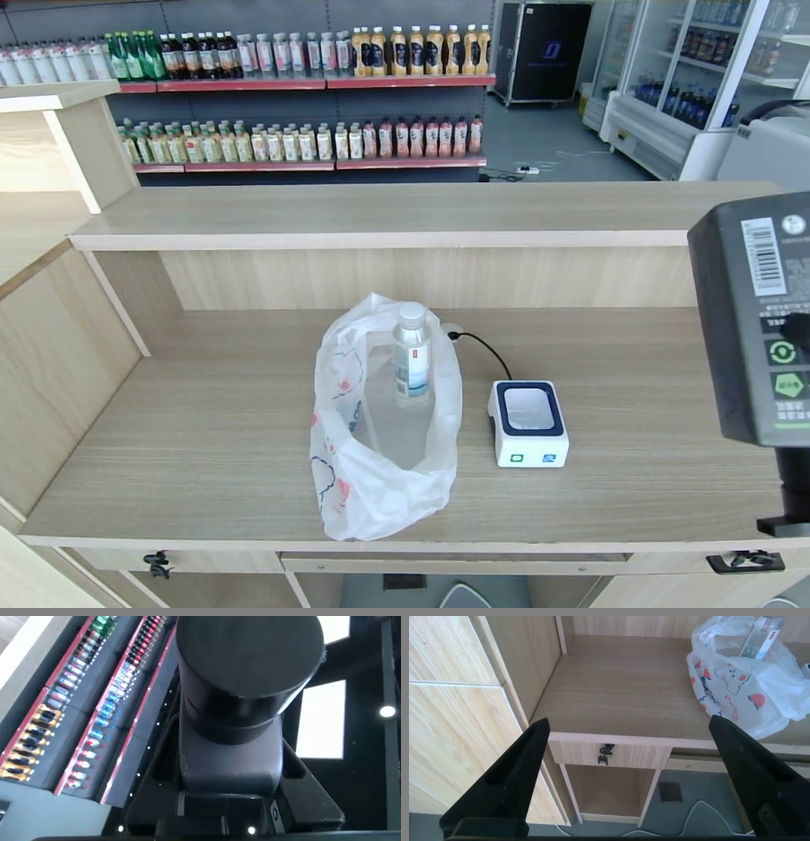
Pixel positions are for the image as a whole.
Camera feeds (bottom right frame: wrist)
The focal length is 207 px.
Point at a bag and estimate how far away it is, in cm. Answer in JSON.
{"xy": [747, 685], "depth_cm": 36.6}
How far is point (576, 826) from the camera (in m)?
0.942
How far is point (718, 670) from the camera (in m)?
0.417
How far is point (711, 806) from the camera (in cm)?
100.5
